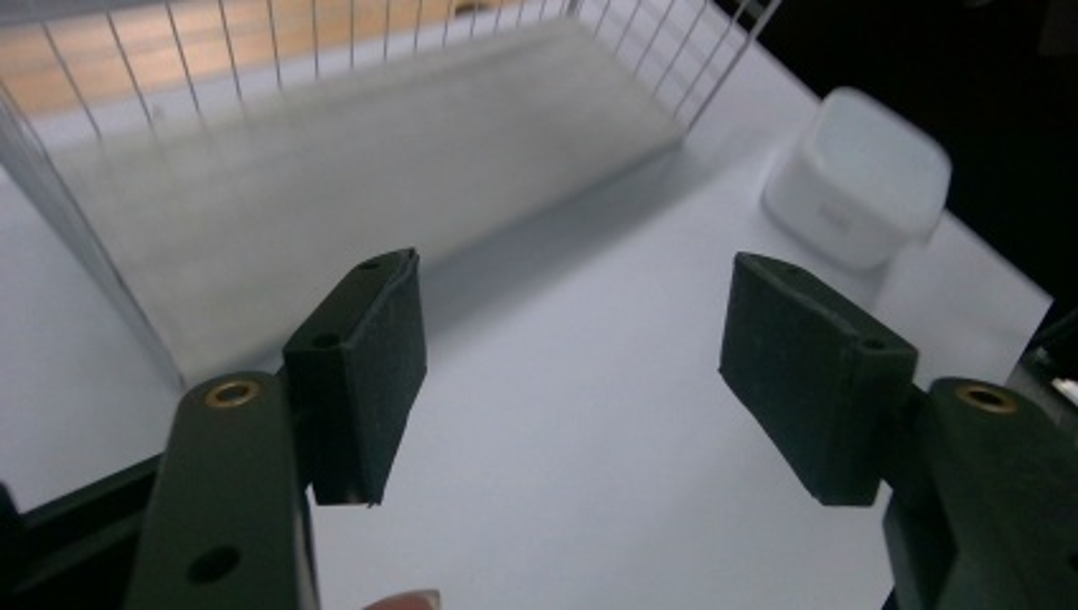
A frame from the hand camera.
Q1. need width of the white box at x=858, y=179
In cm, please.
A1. It measures about 11.2 cm.

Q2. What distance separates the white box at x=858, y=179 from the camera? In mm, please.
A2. Estimated at 392 mm.

